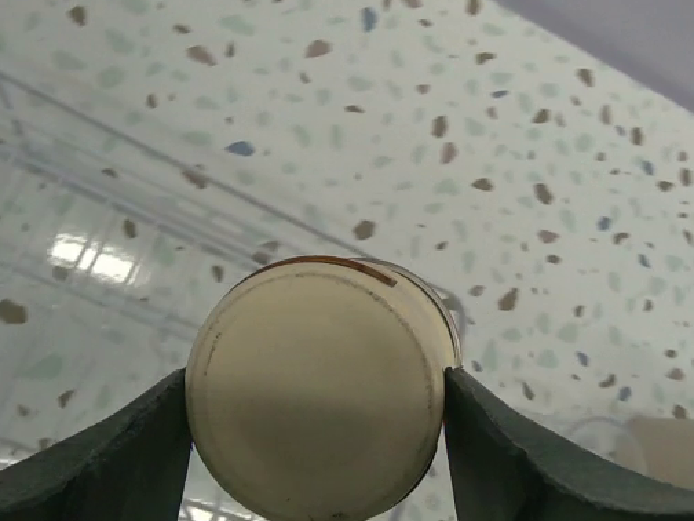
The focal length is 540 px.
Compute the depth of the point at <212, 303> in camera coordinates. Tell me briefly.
The point at <212, 303> is at a depth of 0.376 meters.
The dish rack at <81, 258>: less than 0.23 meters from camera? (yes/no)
No.
